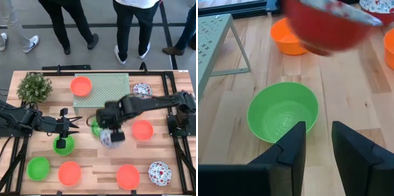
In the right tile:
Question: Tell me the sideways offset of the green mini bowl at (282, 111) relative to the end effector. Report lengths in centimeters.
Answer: That's 5.2 cm left.

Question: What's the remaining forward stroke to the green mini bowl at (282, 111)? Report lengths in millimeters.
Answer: Roughly 214 mm ahead of the tips.

